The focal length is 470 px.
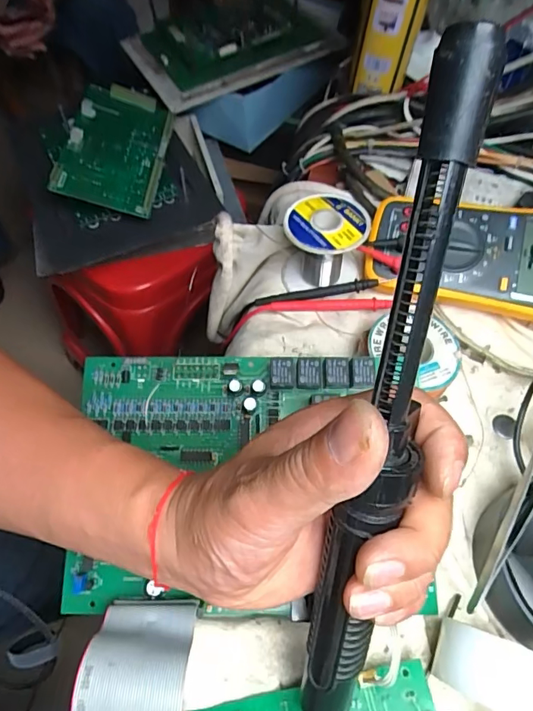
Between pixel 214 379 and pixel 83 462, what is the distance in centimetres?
11.4

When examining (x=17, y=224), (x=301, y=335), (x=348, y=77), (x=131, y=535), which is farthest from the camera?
(x=17, y=224)

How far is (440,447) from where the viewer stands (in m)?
0.177

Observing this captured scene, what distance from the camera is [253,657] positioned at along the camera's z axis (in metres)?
0.274

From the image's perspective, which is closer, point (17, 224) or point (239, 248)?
point (239, 248)

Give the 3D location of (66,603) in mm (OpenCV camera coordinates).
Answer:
(-122, 151, 291)

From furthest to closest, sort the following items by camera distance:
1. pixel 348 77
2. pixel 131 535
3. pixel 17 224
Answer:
pixel 17 224, pixel 348 77, pixel 131 535

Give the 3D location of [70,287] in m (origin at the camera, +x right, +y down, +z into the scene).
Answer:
(-0.300, -0.105, 0.723)

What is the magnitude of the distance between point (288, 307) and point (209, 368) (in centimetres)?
9.8

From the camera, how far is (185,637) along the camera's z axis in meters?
0.256

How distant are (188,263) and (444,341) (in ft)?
1.394

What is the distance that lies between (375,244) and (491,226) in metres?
0.092

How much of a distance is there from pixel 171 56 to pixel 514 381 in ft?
2.156

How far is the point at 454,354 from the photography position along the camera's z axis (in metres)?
0.348

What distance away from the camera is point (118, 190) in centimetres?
58.0

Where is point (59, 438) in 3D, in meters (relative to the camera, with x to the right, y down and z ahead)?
(-0.104, 0.042, 0.239)

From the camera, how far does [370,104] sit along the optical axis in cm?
49.8

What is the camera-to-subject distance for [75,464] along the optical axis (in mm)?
228

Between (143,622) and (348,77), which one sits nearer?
(143,622)

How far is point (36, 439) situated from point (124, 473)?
5.4 cm

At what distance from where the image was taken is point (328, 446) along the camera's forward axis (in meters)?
0.142

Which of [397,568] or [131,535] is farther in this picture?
[131,535]

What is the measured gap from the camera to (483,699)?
275mm
